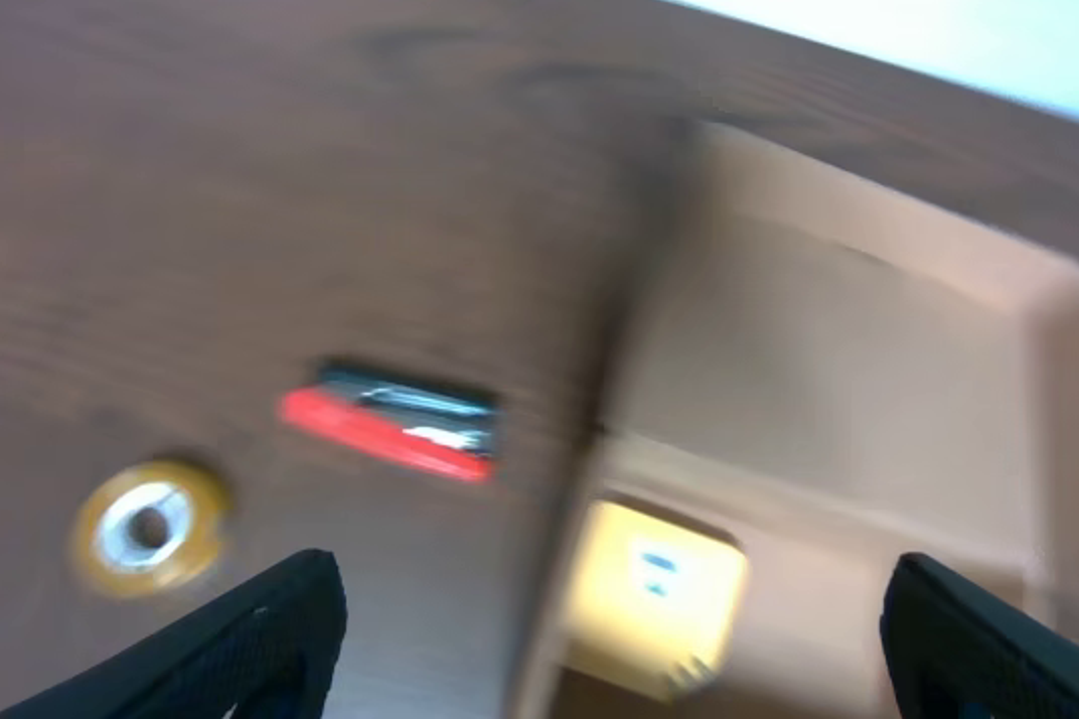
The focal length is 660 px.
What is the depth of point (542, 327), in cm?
36.8
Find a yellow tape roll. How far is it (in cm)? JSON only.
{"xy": [145, 534], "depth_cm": 30.1}
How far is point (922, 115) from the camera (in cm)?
46.0
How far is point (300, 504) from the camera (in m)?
0.323
